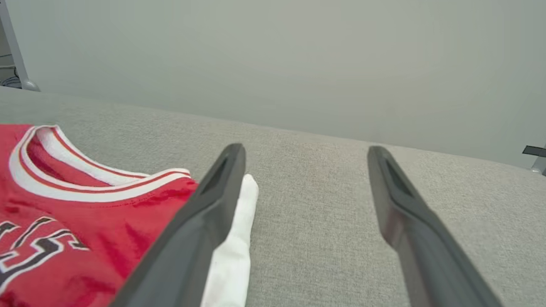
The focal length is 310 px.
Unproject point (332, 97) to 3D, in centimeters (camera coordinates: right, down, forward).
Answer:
(12.2, -11.5, 62.0)

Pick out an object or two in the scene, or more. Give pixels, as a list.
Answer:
- garment [20,214]

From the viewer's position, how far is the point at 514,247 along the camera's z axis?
274 mm

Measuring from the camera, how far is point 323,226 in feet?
0.904

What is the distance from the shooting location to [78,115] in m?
0.405

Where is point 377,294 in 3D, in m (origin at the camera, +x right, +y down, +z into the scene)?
(0.076, 0.102, 0.227)

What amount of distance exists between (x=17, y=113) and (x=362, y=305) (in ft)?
1.474

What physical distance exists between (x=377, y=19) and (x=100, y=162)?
0.479m

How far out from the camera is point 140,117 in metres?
0.419

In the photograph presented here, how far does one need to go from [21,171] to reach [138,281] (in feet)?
0.931

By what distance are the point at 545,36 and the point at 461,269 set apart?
0.639 meters

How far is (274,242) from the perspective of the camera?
0.845 feet

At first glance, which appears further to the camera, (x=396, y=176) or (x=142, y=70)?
(x=142, y=70)

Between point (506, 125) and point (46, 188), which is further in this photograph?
point (506, 125)

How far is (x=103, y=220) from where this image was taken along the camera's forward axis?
9.76 inches

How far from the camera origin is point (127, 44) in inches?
25.66

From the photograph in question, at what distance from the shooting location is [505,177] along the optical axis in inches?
14.89

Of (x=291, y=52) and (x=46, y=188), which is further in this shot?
(x=291, y=52)
